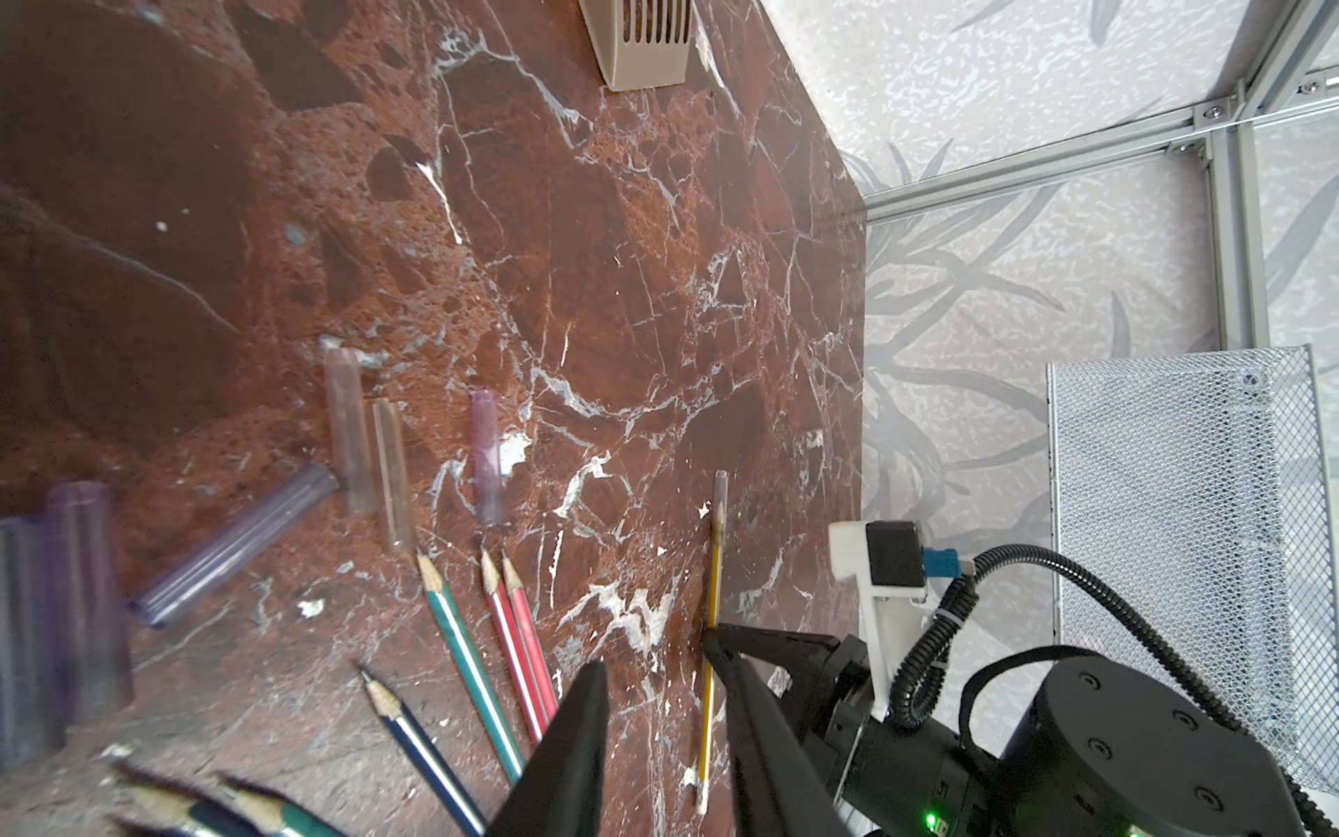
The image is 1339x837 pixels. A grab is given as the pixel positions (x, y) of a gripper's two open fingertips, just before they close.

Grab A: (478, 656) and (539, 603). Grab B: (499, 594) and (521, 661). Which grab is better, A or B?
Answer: A

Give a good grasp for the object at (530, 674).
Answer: [[474, 666], [546, 605]]

